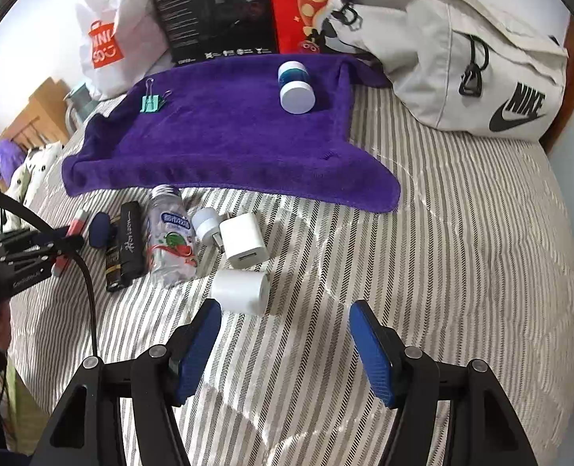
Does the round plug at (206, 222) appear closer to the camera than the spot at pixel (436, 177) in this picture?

Yes.

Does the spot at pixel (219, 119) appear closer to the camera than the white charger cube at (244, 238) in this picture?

No.

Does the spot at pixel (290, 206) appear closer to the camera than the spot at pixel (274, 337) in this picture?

No.

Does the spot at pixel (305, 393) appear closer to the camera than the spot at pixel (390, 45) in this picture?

Yes.

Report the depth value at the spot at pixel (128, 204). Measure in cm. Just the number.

20.4

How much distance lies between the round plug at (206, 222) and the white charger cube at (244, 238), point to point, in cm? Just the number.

3.4

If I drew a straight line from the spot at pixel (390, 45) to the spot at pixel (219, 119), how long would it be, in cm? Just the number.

20.8

